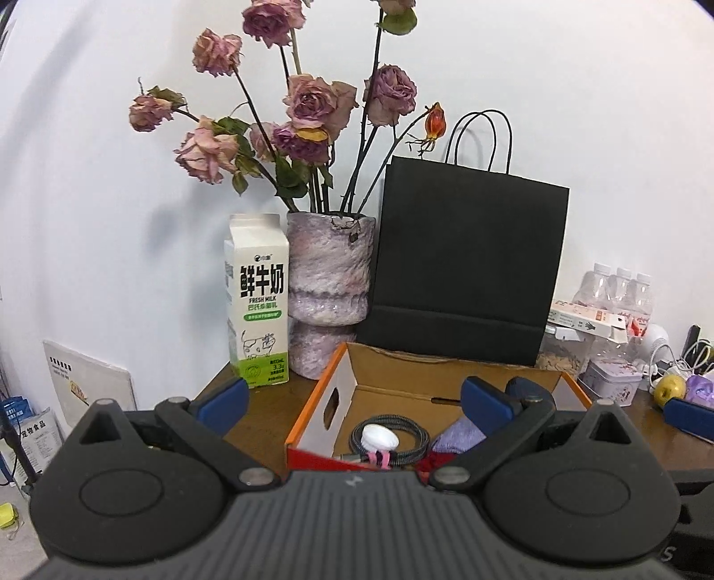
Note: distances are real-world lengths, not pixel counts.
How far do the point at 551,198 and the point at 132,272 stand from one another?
2.545ft

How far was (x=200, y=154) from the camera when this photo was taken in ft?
0.969

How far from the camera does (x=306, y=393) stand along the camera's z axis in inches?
17.57

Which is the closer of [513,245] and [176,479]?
[176,479]

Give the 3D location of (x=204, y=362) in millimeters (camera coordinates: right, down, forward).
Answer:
(-314, 135, 634)

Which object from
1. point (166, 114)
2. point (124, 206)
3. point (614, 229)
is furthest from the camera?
point (124, 206)

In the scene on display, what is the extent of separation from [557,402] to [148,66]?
0.973 m

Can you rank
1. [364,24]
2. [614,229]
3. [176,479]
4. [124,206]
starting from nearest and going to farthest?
[176,479] → [364,24] → [614,229] → [124,206]

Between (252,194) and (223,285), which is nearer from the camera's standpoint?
(252,194)

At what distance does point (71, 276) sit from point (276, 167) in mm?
672

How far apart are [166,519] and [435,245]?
0.420 m

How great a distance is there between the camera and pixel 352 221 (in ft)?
1.359

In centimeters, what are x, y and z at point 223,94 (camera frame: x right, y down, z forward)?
(-23.9, -37.0, 49.0)

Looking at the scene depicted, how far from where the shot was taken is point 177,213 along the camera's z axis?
1.826 ft

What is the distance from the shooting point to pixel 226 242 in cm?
41.2

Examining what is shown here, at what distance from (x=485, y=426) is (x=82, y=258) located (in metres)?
0.876

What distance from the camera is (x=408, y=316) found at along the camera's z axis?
0.447 meters

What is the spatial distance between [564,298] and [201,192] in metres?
0.697

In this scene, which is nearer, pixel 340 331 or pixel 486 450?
pixel 486 450

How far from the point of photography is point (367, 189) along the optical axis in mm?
510

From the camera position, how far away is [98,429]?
0.068m

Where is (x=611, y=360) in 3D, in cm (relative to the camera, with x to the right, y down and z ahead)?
(46.7, 11.4, 46.9)

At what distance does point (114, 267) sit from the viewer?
60.0cm
